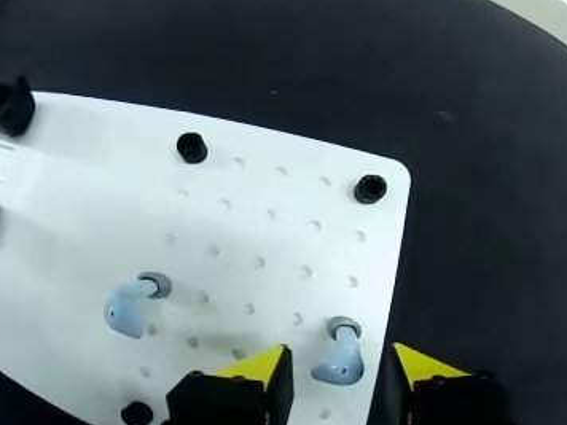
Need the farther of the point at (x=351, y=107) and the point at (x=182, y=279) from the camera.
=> the point at (x=351, y=107)
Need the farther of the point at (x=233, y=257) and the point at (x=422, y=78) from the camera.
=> the point at (x=422, y=78)
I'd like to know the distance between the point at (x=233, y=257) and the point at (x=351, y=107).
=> ~92 mm
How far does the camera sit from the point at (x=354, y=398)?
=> ~128 mm
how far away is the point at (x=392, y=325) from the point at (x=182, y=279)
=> ~94 mm
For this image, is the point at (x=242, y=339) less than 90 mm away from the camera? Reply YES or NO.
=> NO
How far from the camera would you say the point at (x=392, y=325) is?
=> ~138 mm
